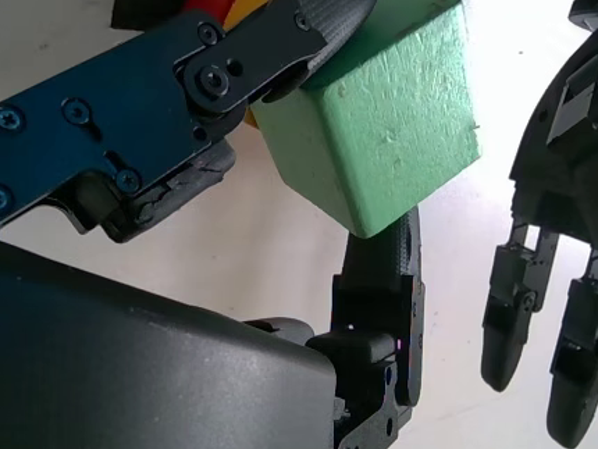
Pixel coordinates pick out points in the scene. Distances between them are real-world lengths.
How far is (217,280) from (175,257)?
0.098ft

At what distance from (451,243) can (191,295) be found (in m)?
0.19

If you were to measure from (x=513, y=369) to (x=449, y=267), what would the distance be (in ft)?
0.34

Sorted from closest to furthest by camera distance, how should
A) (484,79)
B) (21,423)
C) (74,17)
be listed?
(21,423), (74,17), (484,79)

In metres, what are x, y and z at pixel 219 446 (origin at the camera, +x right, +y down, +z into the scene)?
(-0.010, 0.029, 0.071)

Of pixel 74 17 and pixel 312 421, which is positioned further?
pixel 74 17

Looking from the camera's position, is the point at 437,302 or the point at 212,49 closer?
the point at 212,49

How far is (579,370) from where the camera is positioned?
26.9cm

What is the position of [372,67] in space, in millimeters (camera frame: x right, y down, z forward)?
(15, -32, 111)

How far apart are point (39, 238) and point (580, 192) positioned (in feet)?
0.79

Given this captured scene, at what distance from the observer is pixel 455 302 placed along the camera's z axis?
0.41 m

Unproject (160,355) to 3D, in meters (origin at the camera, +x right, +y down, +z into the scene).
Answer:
(-0.016, 0.016, 0.065)

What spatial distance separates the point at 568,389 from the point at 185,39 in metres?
0.26

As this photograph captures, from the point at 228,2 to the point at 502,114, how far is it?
0.750ft

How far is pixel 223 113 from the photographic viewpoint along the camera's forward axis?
0.09 meters

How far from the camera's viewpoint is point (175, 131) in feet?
0.29

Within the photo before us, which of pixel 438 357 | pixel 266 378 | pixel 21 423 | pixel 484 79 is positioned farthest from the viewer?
pixel 438 357

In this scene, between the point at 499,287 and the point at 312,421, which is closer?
the point at 312,421

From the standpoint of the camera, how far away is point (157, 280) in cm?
29.0

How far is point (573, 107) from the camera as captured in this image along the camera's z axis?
0.24 m

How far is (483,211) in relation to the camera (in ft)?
1.29

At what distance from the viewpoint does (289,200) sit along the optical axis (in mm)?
311

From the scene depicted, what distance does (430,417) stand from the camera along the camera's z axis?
1.491 ft
